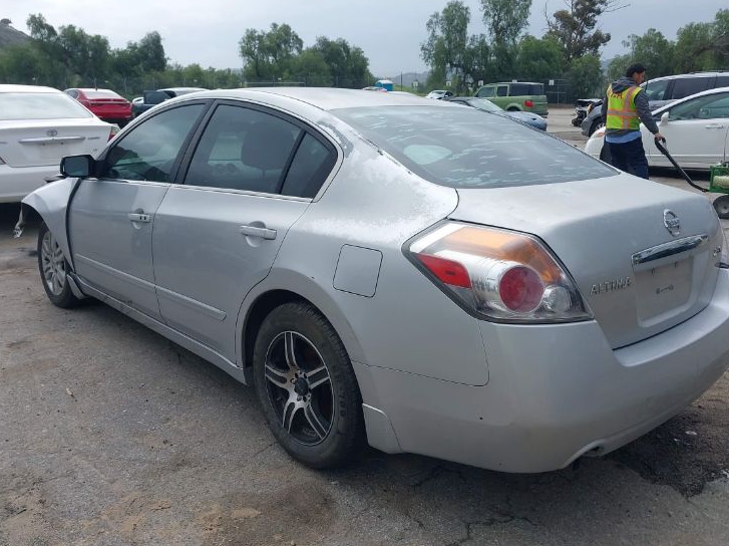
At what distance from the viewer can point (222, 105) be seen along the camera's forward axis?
11.9 ft

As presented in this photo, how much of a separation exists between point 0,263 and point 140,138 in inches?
131

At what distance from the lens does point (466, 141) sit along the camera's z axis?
3.15 m

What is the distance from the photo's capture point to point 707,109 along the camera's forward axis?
35.9 ft

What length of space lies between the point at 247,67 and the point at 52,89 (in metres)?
53.3

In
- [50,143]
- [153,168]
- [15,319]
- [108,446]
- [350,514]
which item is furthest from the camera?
[50,143]

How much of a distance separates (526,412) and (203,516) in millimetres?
1347

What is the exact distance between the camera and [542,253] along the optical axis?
89.0 inches

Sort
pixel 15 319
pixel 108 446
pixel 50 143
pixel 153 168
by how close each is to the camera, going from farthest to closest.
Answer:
pixel 50 143 → pixel 15 319 → pixel 153 168 → pixel 108 446

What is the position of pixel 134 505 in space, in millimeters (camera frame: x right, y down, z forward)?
(-919, 929, 2763)

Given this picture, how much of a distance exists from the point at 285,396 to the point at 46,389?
1.63m

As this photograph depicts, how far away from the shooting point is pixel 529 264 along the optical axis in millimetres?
2238

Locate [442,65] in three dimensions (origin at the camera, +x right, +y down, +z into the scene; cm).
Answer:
(726, -1922, 6387)

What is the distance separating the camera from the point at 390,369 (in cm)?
244

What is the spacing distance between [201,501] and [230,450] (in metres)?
0.42

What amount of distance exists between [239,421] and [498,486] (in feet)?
4.45

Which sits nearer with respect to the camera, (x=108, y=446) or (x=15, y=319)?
(x=108, y=446)

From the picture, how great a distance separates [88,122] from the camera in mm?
7960

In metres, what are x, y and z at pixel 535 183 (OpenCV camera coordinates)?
(0.70, -0.37, 2.81)

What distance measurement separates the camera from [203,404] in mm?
3663

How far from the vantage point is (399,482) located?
2.89m

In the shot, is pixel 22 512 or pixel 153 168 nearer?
pixel 22 512
